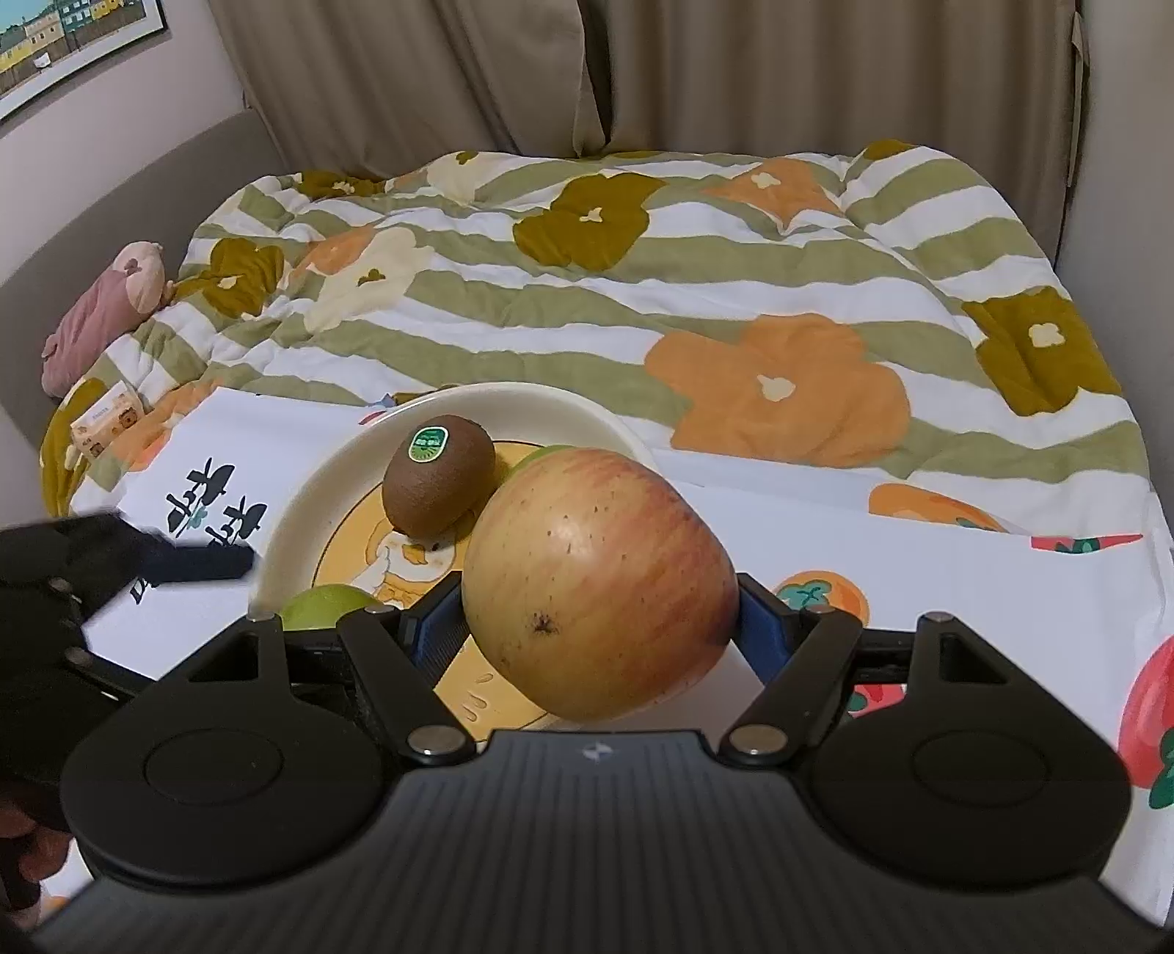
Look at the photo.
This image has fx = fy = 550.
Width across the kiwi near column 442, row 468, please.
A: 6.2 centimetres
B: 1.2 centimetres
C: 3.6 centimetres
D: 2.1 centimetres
A: 6.2 centimetres
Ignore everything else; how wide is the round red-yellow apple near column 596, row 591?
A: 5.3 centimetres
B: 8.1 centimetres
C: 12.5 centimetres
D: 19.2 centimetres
A: 5.3 centimetres
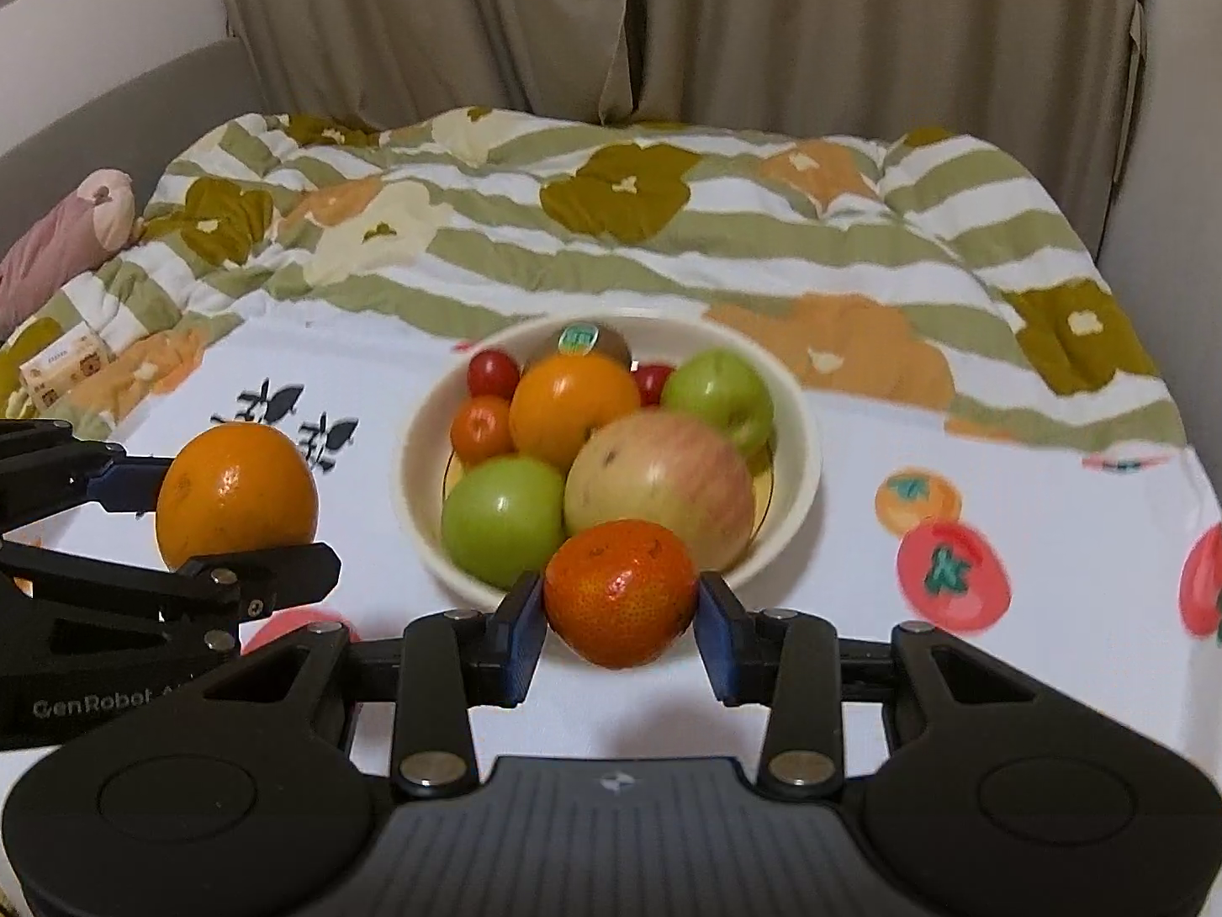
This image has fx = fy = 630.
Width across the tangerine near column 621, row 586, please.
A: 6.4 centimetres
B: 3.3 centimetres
B: 3.3 centimetres
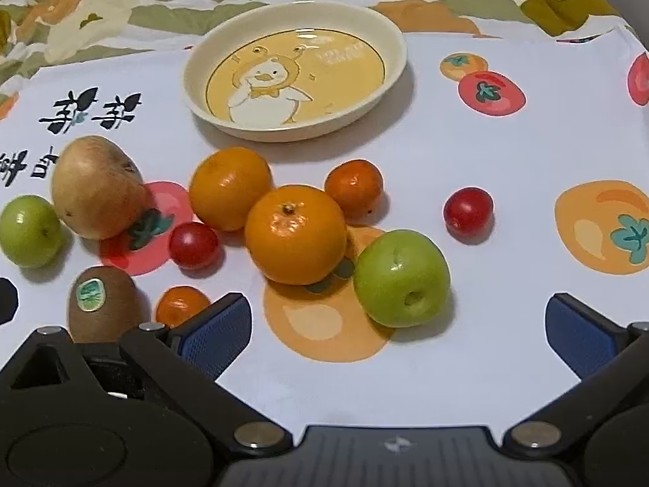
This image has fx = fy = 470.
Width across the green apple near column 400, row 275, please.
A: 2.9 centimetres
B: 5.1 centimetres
B: 5.1 centimetres
